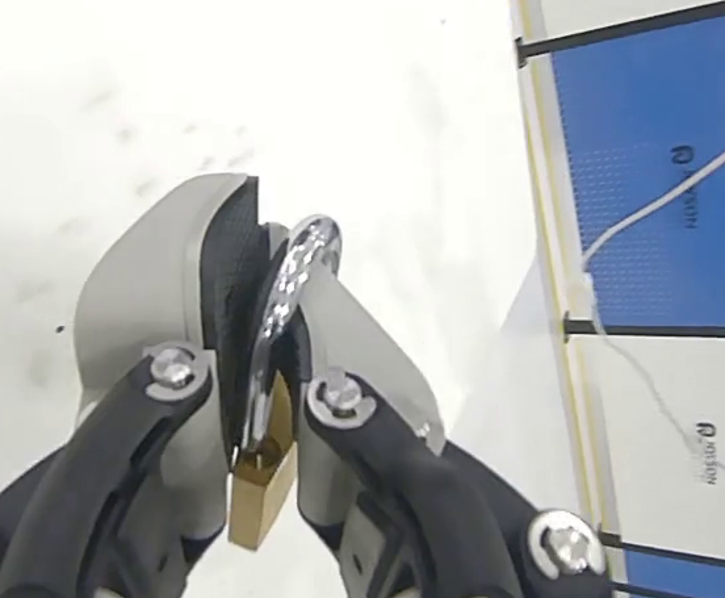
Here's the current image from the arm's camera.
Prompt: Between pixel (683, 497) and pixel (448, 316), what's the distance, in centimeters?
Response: I get 430.5 cm.

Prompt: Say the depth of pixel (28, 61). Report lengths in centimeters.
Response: About 14.7 cm.

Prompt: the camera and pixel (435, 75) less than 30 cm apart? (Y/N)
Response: N

